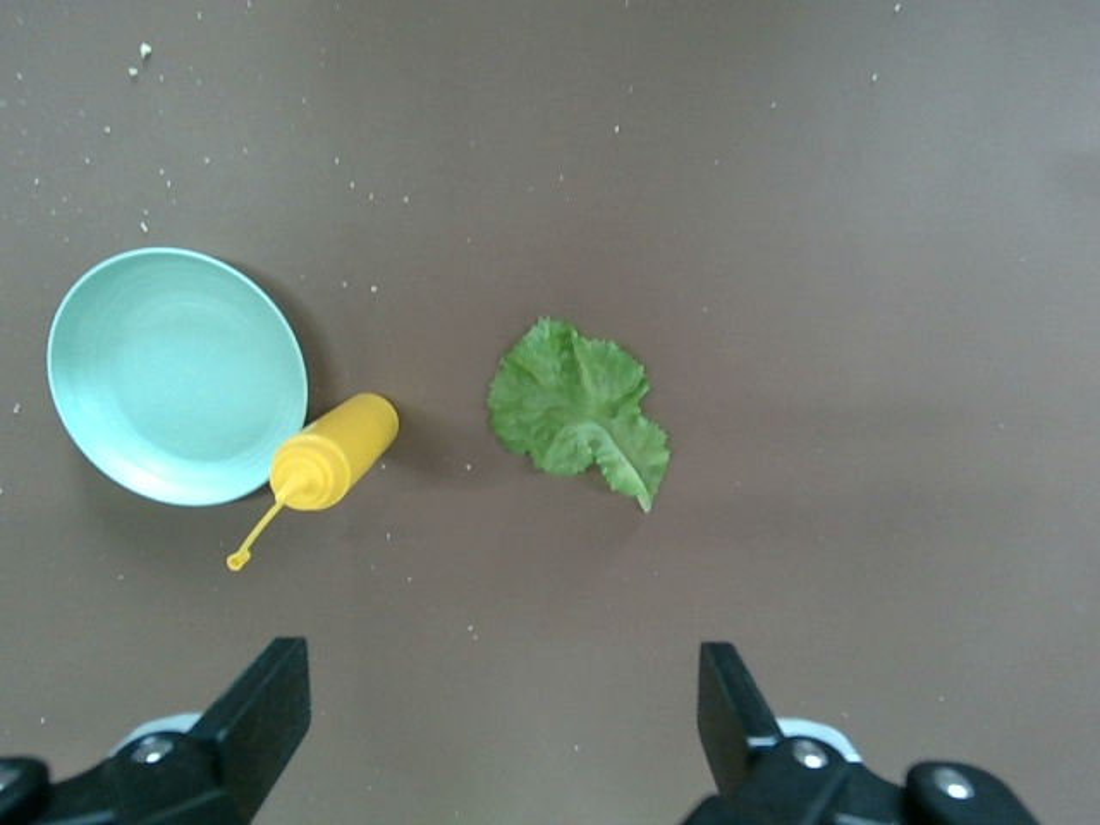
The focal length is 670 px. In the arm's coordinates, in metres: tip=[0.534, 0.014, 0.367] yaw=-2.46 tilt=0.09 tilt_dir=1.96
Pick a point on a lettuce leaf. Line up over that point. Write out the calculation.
Lettuce leaf: at (568, 391)
Going straight down, the gripper lands at: (547, 399)
Offset right in the picture ≈ 0.016 m
Offset up in the picture ≈ 0.007 m
Picture right, in the arm's axes = (cos(yaw), sin(yaw)) = (cos(-2.46), sin(-2.46)) = (-0.777, -0.630)
Picture up, in the arm's axes = (-sin(yaw), cos(yaw)) = (0.630, -0.777)
Move = offset right * picture right + offset up * picture up = 0.016 * (-0.777, -0.630) + 0.007 * (0.630, -0.777) = (-0.008, -0.016) m
Goal = tip + move = (0.534, 0.014) + (-0.008, -0.016) = (0.526, -0.002) m
Distance to move = sqrt((-0.008)^2 + (-0.016)^2) = 0.018 m
Lined up to begin with (within 0.02 m)? 0.018 < 0.02, so yes
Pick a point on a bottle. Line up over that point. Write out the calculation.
Bottle: at (318, 464)
Going straight down, the gripper lands at: (547, 399)
Offset right in the picture ≈ -0.129 m
Offset up in the picture ≈ -0.013 m
Picture right, in the arm's axes = (cos(yaw), sin(yaw)) = (cos(-2.46), sin(-2.46)) = (-0.777, -0.630)
Picture up, in the arm's axes = (-sin(yaw), cos(yaw)) = (0.630, -0.777)
Move = offset right * picture right + offset up * picture up = -0.129 * (-0.777, -0.630) + (-0.013) * (0.630, -0.777) = (0.092, 0.091) m
Goal = tip + move = (0.534, 0.014) + (0.092, 0.091) = (0.626, 0.105) m
Distance to move = sqrt(0.092^2 + 0.091^2) = 0.129 m
Lined up to begin with (within 0.02 m)? 0.129 >= 0.02, so no
